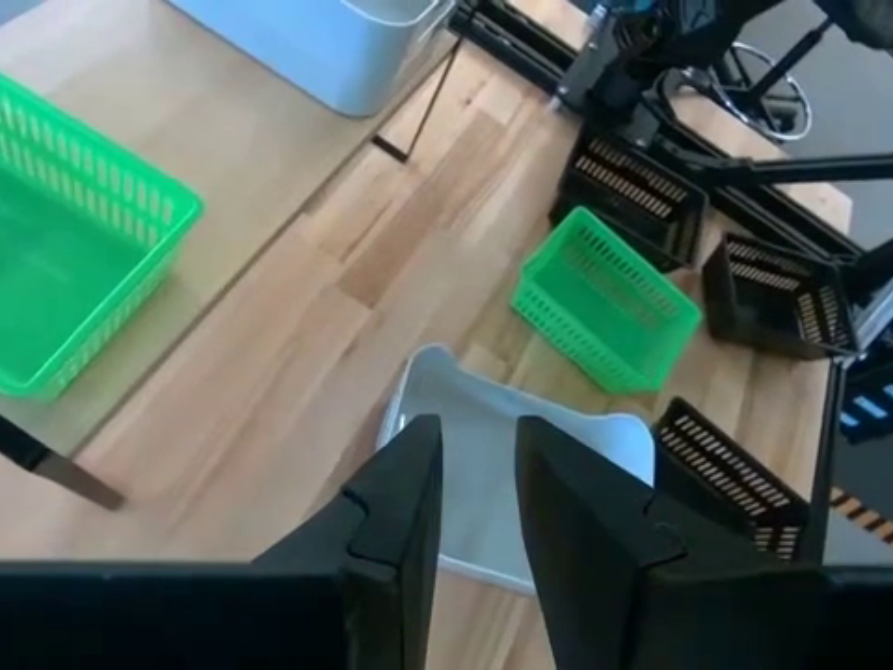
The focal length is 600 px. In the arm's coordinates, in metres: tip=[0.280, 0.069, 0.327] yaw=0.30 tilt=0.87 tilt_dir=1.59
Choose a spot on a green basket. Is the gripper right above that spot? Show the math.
Green basket: pixel (10, 224)
Going straight down, the gripper lands at: (288, 596)
Gap right in the image ≈ -0.174 m
Gap up in the image ≈ 0.163 m
Image right, in the arm's axes = (cos(yaw), sin(yaw)) = (cos(0.30), sin(0.30)) = (0.955, 0.296)
Image up, in the arm's axes = (-sin(yaw), cos(yaw)) = (-0.296, 0.955)
Move = gap right * image right + gap up * image up = -0.174 * (0.955, 0.296) + 0.163 * (-0.296, 0.955) = (-0.214, 0.104) m
New position = tip + move = (0.280, 0.069) + (-0.214, 0.104) = (0.066, 0.173) m
Distance to move = sqrt((-0.214)^2 + 0.104^2) = 0.238 m
Lined up (within 0.02 m)? 0.238 >= 0.02, so no
